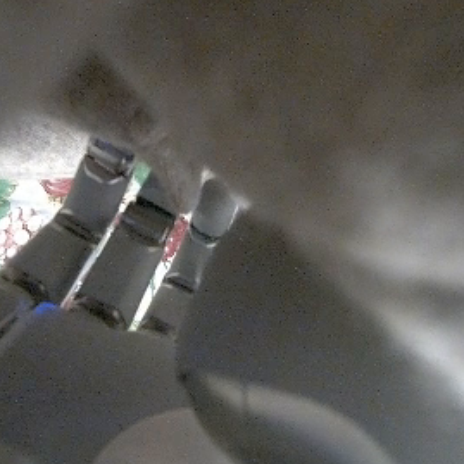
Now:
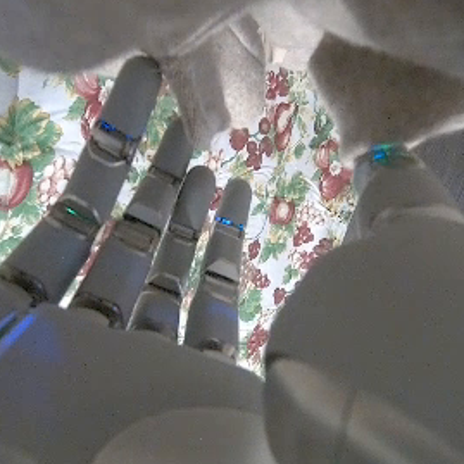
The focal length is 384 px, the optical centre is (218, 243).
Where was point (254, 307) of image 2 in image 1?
hidden
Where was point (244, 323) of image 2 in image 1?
hidden
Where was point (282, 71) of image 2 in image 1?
hidden
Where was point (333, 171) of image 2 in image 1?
hidden
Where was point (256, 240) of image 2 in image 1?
hidden
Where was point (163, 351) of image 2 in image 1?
on the gripper
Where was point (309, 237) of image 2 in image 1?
hidden
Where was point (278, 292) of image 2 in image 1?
hidden
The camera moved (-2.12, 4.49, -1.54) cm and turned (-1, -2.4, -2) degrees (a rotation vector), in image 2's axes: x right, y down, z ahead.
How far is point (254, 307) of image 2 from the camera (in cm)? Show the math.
Match in image 1: hidden, so can't triangulate
Depth by eye ≈ 85.8 cm
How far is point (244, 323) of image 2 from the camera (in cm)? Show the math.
Match in image 1: hidden, so can't triangulate
Depth by eye ≈ 85.3 cm
